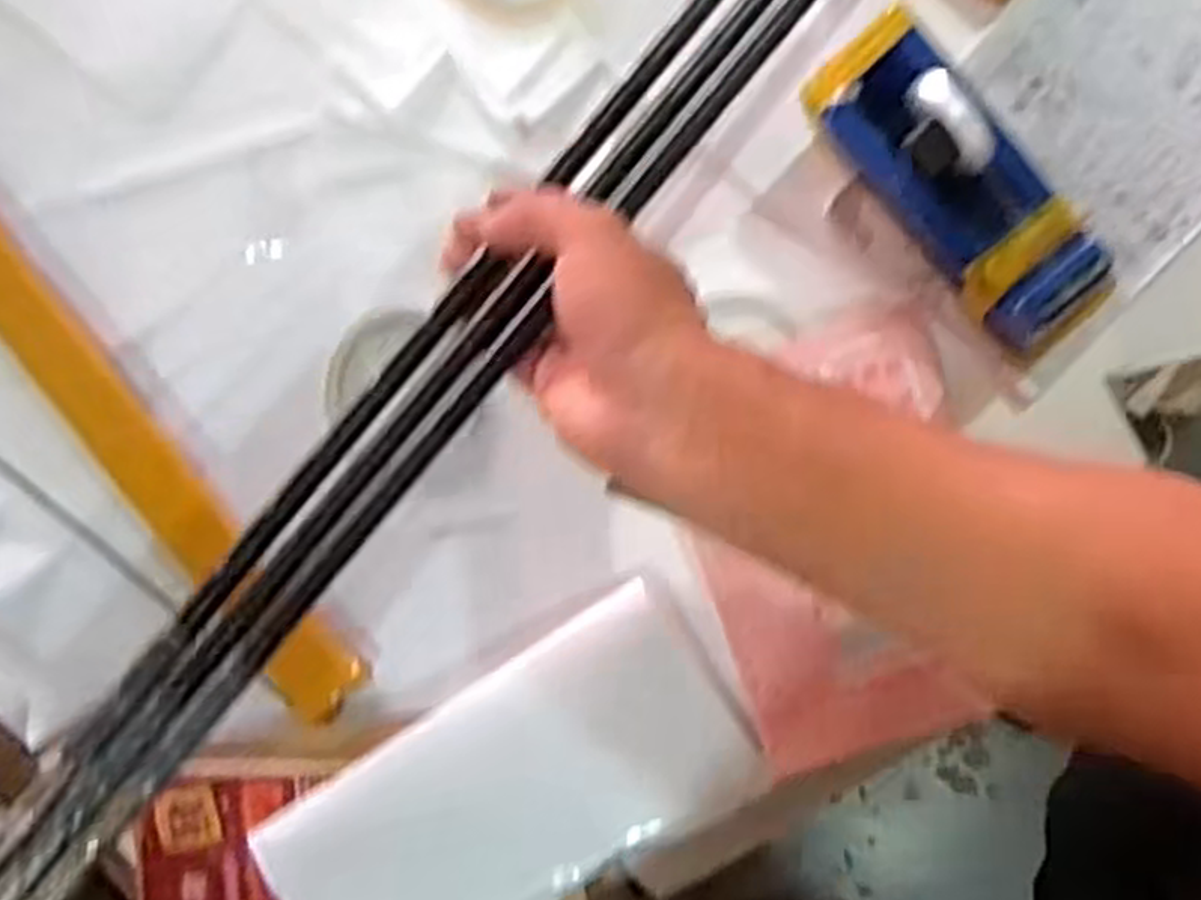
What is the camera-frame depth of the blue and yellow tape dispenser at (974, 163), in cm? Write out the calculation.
Edge pixels: (846, 46), (1076, 326)
Actual size parallel to the image plane: about 16.2 cm
Size in the image = sqrt((1076 - 846)^2 + (326 - 46)^2) = 362 px
Focal length: about 1100 px
Distance = focal length * actual size / size in the image = 1100 * 16.2 / 362 = 49.2 cm
